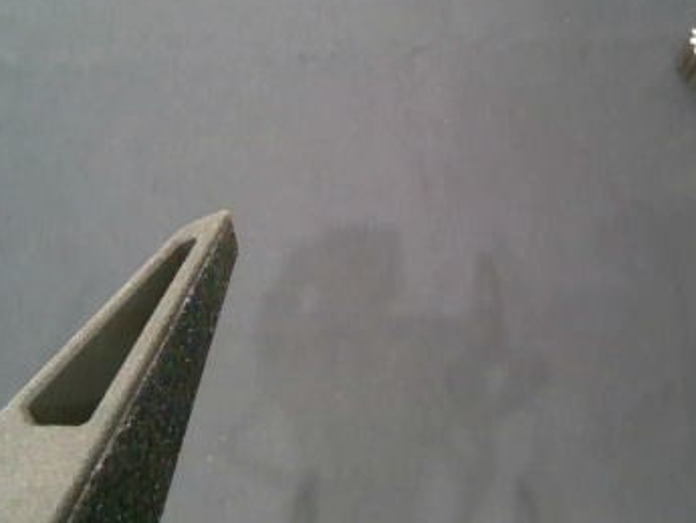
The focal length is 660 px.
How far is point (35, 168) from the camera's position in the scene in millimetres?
401

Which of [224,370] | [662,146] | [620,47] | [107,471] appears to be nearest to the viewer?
[107,471]

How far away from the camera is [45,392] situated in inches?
3.36

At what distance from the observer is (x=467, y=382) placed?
33.8 centimetres

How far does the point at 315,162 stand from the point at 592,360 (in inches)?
7.66

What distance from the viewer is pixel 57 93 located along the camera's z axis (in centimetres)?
42.2

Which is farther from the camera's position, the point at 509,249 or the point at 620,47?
the point at 620,47

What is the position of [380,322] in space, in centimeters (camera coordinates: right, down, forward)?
(1.9, 3.2, 35.4)

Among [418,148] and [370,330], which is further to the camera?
[418,148]

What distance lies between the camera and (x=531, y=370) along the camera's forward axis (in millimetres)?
338

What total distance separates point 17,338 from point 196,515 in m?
0.13

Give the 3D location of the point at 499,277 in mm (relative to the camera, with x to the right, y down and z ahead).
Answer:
(85, 9, 360)

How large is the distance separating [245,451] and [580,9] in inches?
13.96

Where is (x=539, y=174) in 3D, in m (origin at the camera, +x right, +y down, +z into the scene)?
(0.116, -0.052, 0.384)

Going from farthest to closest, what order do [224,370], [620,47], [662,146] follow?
1. [620,47]
2. [662,146]
3. [224,370]

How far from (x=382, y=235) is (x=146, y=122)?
161 mm

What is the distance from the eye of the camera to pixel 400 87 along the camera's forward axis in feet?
1.36

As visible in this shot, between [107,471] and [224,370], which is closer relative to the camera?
[107,471]

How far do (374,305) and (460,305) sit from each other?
0.155 feet

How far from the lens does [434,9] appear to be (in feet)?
1.44

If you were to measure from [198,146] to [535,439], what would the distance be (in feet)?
0.83

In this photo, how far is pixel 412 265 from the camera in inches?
14.38

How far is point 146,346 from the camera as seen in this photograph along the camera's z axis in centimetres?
9.1
